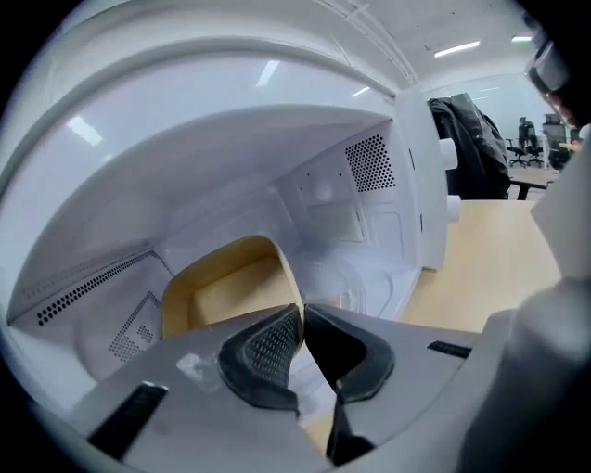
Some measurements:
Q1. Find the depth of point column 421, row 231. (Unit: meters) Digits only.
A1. 0.130

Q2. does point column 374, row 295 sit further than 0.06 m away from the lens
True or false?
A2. True

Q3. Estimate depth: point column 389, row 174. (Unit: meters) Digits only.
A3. 0.122

